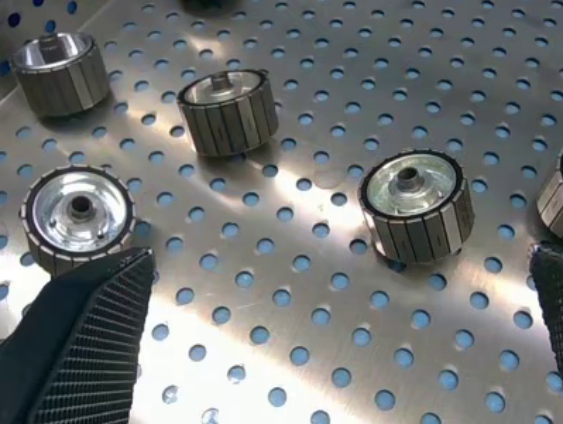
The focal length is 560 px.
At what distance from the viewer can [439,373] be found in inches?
7.70

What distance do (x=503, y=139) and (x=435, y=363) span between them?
11.1 cm

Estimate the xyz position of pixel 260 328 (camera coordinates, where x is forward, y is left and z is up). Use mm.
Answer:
(206, 8, -43)

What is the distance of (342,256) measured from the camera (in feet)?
0.72

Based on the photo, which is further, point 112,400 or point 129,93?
point 129,93

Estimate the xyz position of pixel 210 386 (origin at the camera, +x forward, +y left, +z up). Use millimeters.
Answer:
(195, 25, -61)

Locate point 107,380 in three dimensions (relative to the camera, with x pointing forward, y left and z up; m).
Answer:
(0.077, 0.024, -0.023)

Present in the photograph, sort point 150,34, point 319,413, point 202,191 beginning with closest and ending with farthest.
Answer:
point 319,413 → point 202,191 → point 150,34

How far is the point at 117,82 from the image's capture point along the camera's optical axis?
0.920ft

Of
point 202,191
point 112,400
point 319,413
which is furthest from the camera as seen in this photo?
point 202,191

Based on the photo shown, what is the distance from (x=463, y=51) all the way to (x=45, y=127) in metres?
0.21

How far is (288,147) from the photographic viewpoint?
0.26 metres

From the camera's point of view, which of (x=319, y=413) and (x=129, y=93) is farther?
(x=129, y=93)

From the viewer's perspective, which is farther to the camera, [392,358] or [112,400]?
[392,358]

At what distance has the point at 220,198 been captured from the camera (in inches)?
9.39

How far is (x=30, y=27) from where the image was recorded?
0.27 meters

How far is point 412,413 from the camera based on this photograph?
0.19 metres

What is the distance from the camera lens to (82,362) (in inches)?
2.75

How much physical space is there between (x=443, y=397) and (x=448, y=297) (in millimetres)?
37

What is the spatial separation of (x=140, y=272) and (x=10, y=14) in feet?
0.72

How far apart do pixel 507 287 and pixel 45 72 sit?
0.21 meters

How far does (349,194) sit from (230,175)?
0.05 meters

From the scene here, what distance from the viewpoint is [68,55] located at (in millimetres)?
256
